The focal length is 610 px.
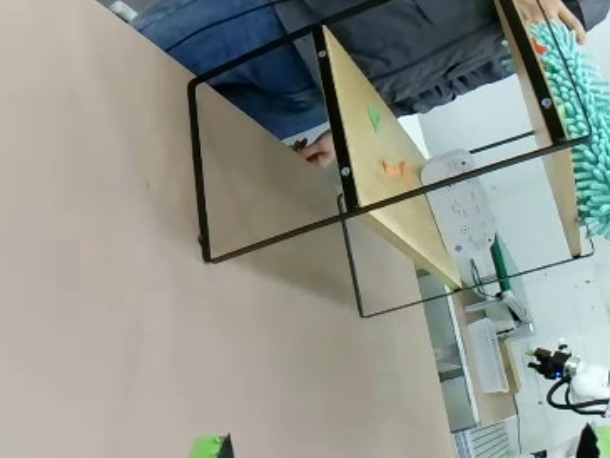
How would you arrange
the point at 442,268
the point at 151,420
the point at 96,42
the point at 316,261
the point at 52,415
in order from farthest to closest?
the point at 316,261 → the point at 442,268 → the point at 96,42 → the point at 151,420 → the point at 52,415

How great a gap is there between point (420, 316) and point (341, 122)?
0.782 meters

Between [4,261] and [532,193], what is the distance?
362.8 centimetres

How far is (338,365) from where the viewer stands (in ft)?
2.543

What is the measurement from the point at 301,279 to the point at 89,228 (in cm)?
36.4

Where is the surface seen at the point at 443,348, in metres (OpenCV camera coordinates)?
(0.485, 0.416, 2.054)

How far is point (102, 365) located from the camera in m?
0.402

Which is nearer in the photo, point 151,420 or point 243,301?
point 151,420

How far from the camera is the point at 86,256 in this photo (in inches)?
16.64

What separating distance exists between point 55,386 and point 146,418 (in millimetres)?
89

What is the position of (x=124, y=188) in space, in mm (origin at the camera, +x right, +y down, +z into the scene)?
(-150, -35, 489)

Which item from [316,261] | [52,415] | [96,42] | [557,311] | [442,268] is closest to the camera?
[52,415]

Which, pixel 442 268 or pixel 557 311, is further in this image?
pixel 557 311

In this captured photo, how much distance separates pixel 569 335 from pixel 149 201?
345.5cm

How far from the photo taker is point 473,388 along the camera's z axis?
1.960m

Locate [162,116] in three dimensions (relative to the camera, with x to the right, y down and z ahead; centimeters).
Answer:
(-14.0, -11.1, 57.8)

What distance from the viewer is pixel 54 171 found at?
0.419m

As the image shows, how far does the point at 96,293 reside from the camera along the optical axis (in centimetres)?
42.1

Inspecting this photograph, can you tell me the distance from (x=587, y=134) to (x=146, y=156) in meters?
0.449

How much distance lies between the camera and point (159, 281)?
494 millimetres

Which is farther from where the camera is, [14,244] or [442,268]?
[442,268]

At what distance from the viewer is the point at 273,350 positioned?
2.069 ft

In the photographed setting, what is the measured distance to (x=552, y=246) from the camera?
349.3 centimetres
